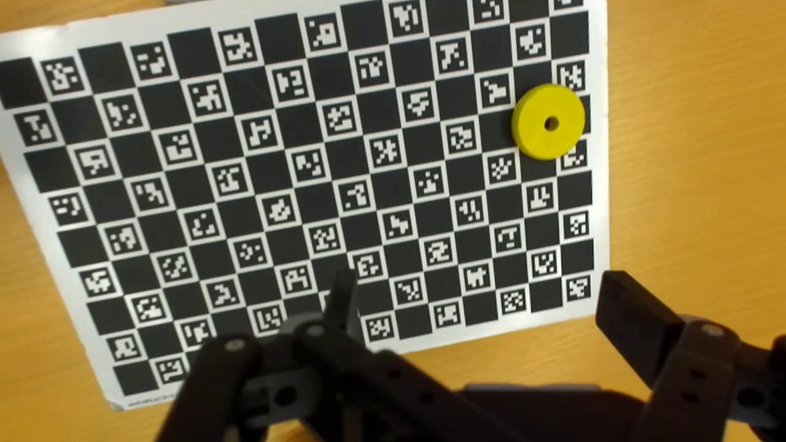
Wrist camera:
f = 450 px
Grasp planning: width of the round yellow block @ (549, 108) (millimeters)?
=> 37 millimeters
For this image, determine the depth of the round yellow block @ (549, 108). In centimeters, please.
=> 22.4 centimeters
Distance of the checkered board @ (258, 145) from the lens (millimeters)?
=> 224 millimeters
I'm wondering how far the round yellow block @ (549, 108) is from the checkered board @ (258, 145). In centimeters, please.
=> 14.6 centimeters
